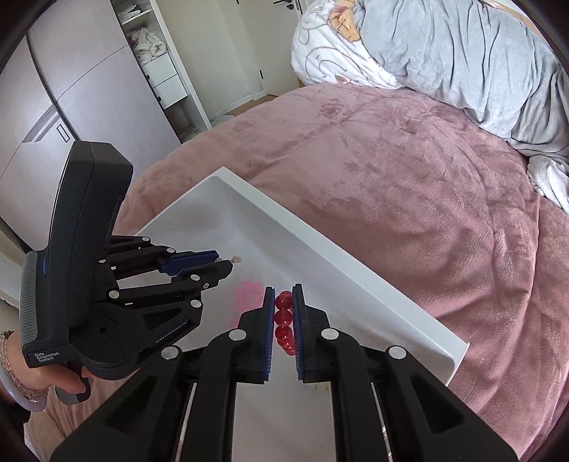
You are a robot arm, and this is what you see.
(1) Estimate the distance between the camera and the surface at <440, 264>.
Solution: 8.6 inches.
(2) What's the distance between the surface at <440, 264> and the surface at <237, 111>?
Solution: 88.6 inches.
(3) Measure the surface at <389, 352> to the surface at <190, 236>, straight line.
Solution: 9.7 inches.
